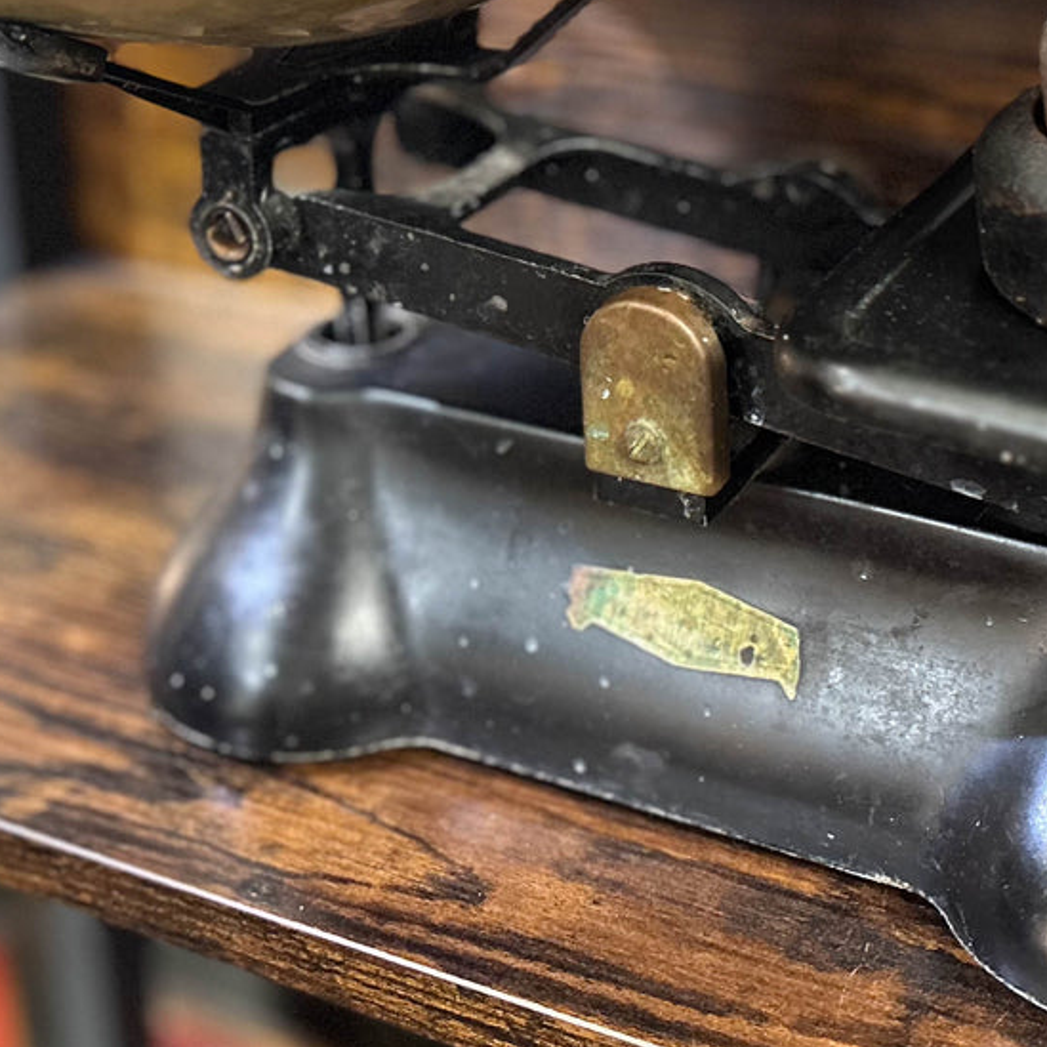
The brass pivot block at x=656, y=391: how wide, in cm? 2.6 cm
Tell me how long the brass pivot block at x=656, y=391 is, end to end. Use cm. 3.8 cm
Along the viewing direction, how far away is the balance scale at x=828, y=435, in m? 0.515 m
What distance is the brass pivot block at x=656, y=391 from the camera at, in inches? 20.5 in
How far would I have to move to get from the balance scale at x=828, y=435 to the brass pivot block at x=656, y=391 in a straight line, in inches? 1.2 in
